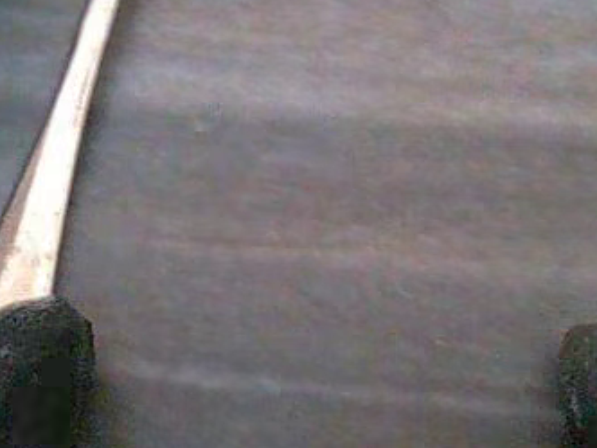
Operator: Which object lies further away from the lens, pixel column 290, row 78 or pixel column 594, row 425? Tell me briefly.
Robot: Probably pixel column 290, row 78.
Operator: How far does pixel column 578, row 349 lie from the point of view of this shot? A rough figure will do. Answer in a sentence.
Robot: It's 10 cm away.
Operator: Depth of pixel column 491, row 389 from the viewer? A rough figure will do. Tell me briefly.
Robot: 10 cm from the camera.
Operator: Pixel column 51, row 29 vs pixel column 326, row 313: how much deeper into the scene is the first? A rough figure will do. Tell me briefly.
Robot: 3 cm.
Operator: I'd like the distance from the camera to pixel column 400, row 200. A rough figure will do. Tell me briefly.
Robot: 12 cm, roughly.
Operator: dist pixel column 400, row 200 to pixel column 578, row 349? A rough figure will do. Tell me briefly.
Robot: Around 3 cm.
